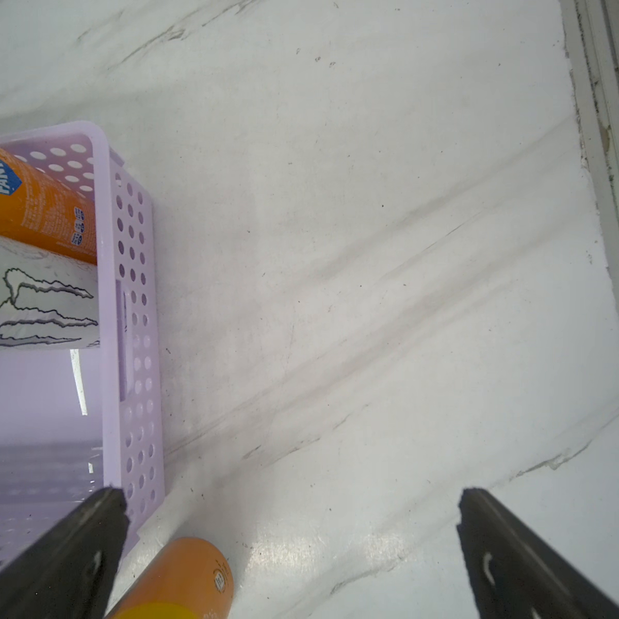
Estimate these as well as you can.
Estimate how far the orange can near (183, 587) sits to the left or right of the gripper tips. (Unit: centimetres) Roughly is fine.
Estimate: 7 cm left.
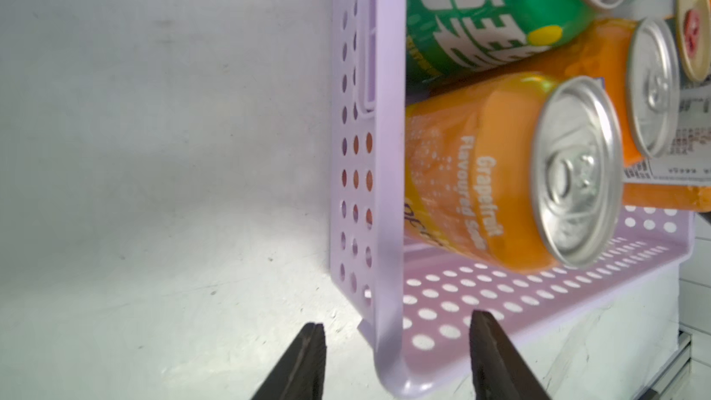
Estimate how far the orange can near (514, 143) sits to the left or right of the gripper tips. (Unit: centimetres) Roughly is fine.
Estimate: 4 cm right.
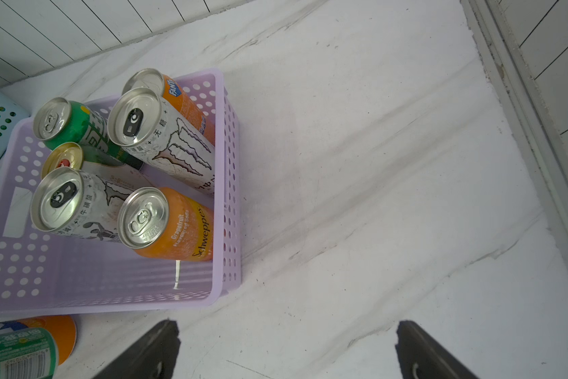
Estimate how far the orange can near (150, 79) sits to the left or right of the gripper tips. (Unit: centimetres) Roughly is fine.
Estimate: 15 cm left.
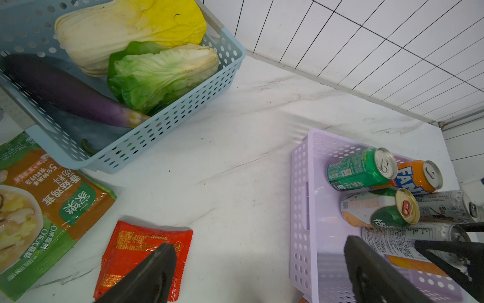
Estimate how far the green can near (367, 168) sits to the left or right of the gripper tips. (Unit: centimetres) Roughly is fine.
Estimate: 20 cm right.
